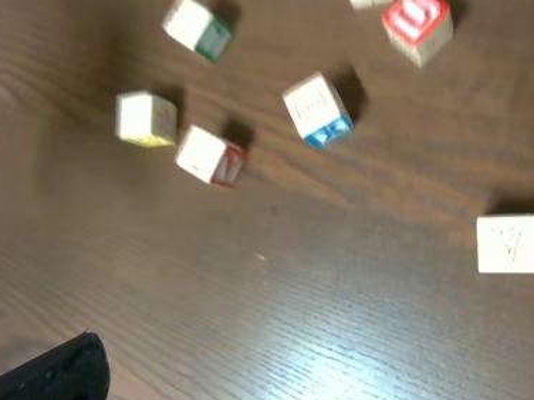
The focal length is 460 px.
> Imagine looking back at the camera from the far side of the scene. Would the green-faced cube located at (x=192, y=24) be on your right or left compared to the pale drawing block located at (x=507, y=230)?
Right
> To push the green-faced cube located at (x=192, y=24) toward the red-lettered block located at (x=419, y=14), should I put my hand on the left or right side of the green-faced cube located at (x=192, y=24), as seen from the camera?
Left
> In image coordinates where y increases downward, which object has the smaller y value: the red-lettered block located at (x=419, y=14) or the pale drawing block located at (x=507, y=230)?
The red-lettered block
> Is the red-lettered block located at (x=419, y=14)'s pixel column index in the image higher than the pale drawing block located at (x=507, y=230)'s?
No
